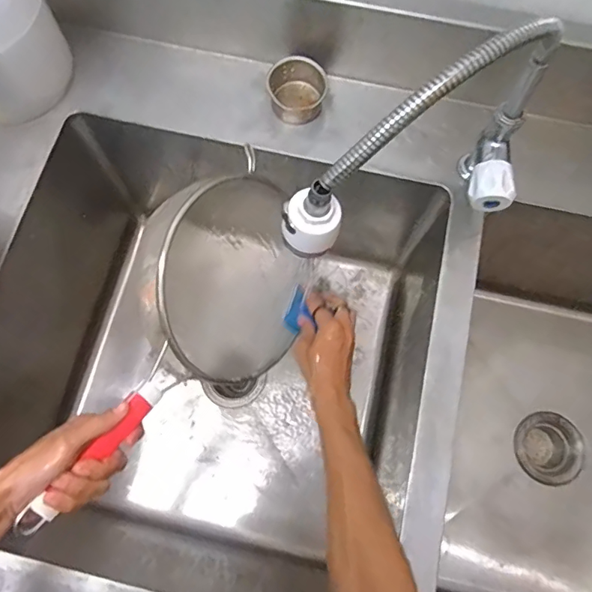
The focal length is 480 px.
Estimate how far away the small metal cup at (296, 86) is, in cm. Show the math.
Endpoints: (296, 55), (296, 124)
Actual size ≈ 8.7 cm
Size in pixels = 124 - 55 = 69 px
Depth = focal length * actual size / size in pixels = 480 * 8.7 / 69 = 60.5 cm
